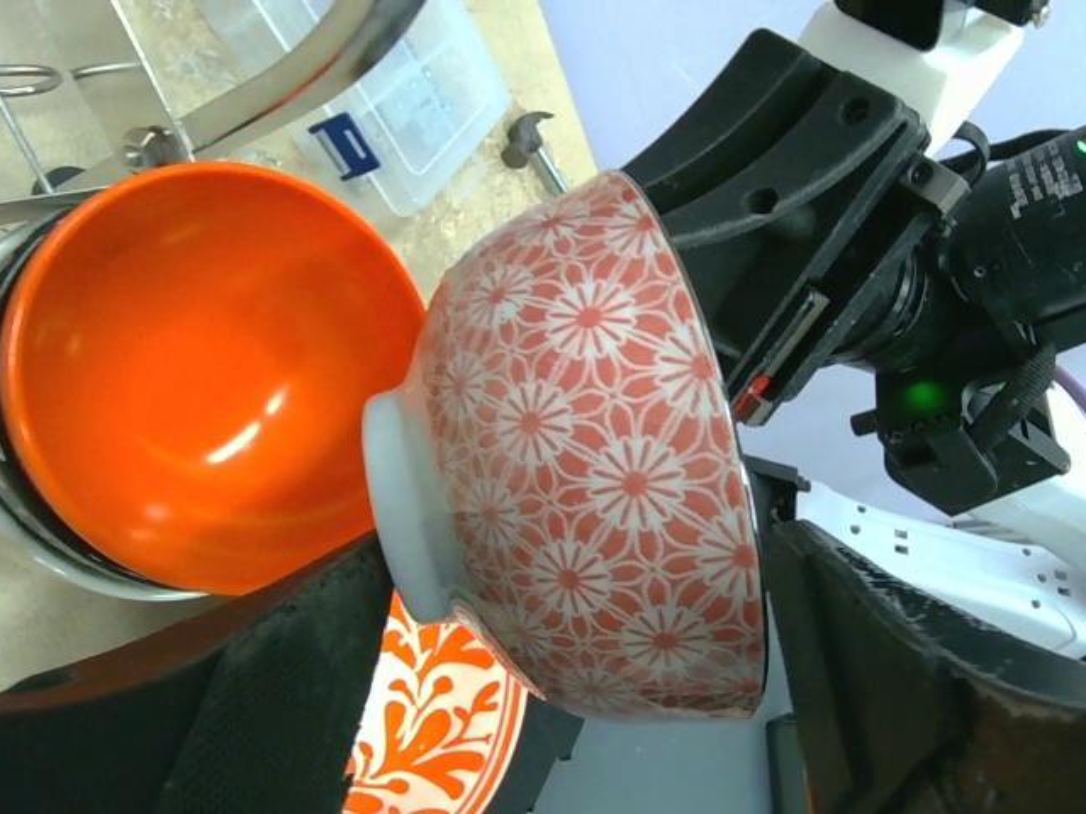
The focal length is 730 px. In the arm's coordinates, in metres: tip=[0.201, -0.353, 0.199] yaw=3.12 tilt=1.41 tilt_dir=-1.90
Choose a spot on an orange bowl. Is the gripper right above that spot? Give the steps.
Orange bowl: pixel (214, 314)
Spot straight below the gripper: (72, 595)
Offset right in the picture: about -0.018 m, ignoring height (the point only appears right of the landing spot because of the viewpoint)
Offset up in the picture: about 0.076 m
Picture right, in the arm's axes = (cos(yaw), sin(yaw)) = (cos(3.12), sin(3.12)) = (-1.000, 0.022)
Picture up, in the arm's axes = (-sin(yaw), cos(yaw)) = (-0.022, -1.000)
Move = offset right * picture right + offset up * picture up = -0.018 * (-1.000, 0.022) + 0.076 * (-0.022, -1.000) = (0.016, -0.076) m
New position = tip + move = (0.201, -0.353) + (0.016, -0.076) = (0.217, -0.429) m
Distance to move = sqrt(0.016^2 + (-0.076)^2) = 0.078 m
Lined up (within 0.02 m)? 0.078 >= 0.02, so no
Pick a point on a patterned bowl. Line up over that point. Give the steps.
Patterned bowl: pixel (559, 475)
Spot straight below the gripper: (72, 595)
Offset right in the picture: about -0.042 m, ignoring height (the point only appears right of the landing spot because of the viewpoint)
Offset up in the picture: about -0.002 m
Picture right, in the arm's axes = (cos(yaw), sin(yaw)) = (cos(3.12), sin(3.12)) = (-1.000, 0.022)
Picture up, in the arm's axes = (-sin(yaw), cos(yaw)) = (-0.022, -1.000)
Move = offset right * picture right + offset up * picture up = -0.042 * (-1.000, 0.022) + (-0.002) * (-0.022, -1.000) = (0.042, 0.001) m
New position = tip + move = (0.201, -0.353) + (0.042, 0.001) = (0.243, -0.352) m
Distance to move = sqrt(0.042^2 + 0.001^2) = 0.042 m
Lined up before the move (within 0.02 m)? 0.042 >= 0.02, so no
